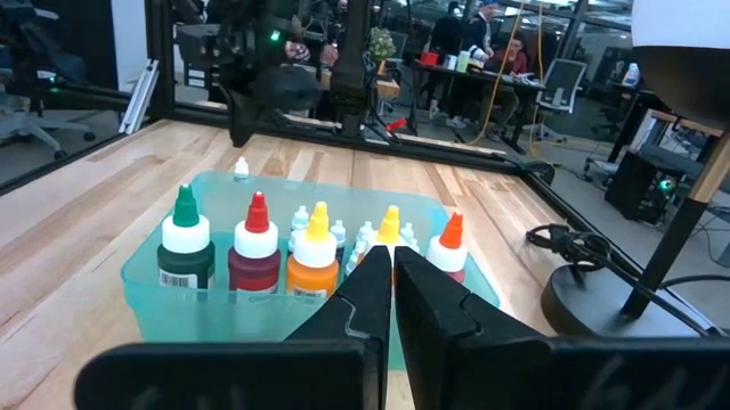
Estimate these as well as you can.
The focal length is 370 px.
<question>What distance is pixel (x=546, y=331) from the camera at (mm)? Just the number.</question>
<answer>344</answer>
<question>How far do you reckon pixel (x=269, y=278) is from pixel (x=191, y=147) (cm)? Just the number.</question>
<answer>46.3</answer>
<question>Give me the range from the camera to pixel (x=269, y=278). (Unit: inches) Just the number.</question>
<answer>9.1</answer>
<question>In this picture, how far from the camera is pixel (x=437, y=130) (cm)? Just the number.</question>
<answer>362.5</answer>
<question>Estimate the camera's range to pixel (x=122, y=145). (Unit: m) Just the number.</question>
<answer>0.572</answer>
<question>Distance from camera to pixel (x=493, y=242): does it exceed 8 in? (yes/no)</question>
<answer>Yes.</answer>
